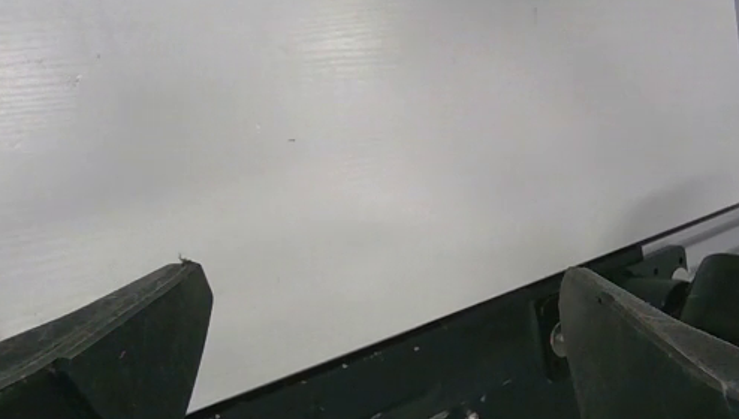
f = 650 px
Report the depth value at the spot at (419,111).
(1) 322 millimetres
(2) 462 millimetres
2

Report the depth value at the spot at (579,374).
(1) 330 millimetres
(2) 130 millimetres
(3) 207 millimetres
2

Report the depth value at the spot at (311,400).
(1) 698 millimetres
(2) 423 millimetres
2

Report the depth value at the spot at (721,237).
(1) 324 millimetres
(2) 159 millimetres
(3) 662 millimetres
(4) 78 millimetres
3

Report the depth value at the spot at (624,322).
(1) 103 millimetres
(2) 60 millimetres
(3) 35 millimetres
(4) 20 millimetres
1

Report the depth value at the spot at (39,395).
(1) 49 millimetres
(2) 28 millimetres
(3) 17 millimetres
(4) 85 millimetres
4

